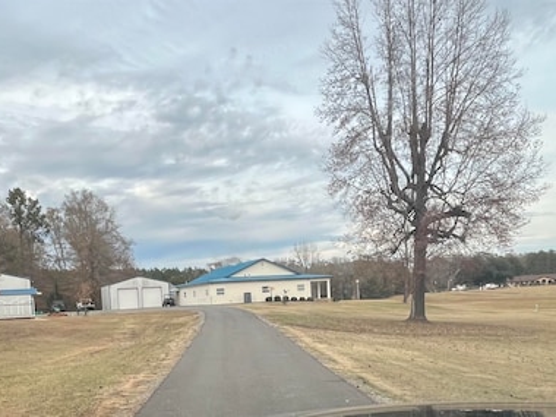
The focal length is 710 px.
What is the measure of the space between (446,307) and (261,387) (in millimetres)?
59332

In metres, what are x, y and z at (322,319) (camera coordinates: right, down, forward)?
(2.25, 5.67, 36.33)

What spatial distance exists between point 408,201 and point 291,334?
34.6ft

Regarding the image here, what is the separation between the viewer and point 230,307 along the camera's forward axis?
56881 mm

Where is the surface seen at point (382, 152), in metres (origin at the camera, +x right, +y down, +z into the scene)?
(4.95, -2.65, 34.22)

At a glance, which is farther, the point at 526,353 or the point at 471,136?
the point at 471,136

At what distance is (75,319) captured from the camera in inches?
2007

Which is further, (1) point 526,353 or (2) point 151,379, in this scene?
(1) point 526,353

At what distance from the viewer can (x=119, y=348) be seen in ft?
83.8

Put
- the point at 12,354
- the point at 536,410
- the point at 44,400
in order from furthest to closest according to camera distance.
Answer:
the point at 12,354, the point at 44,400, the point at 536,410

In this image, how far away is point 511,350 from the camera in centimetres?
2338

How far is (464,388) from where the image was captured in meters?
12.7

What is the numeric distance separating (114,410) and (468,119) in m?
26.6

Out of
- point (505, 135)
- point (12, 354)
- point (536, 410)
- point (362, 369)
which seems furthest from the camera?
point (505, 135)

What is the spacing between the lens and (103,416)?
32.8 feet

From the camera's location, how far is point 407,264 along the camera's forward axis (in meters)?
57.3

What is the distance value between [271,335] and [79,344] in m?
11.1

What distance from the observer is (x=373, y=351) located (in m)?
20.5

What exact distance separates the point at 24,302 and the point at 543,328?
49.6 meters

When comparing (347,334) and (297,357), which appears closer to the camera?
(297,357)

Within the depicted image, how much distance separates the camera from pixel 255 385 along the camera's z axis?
12.6 meters

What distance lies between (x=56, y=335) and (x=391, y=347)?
20495 mm

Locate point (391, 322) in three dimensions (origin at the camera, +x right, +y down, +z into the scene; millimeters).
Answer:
(5517, 5590, 35208)
